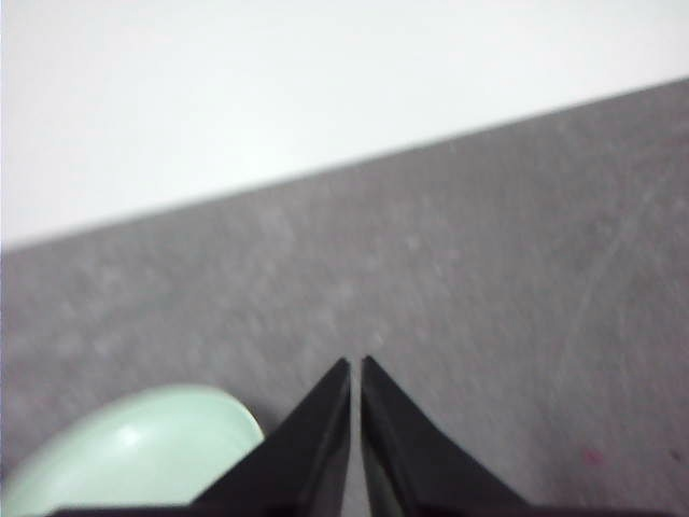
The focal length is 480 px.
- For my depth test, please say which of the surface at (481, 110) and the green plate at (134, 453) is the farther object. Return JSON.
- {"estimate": "surface at (481, 110)"}
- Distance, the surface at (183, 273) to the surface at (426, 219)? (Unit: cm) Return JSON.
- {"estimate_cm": 29.0}
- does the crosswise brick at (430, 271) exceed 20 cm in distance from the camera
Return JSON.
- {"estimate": null}
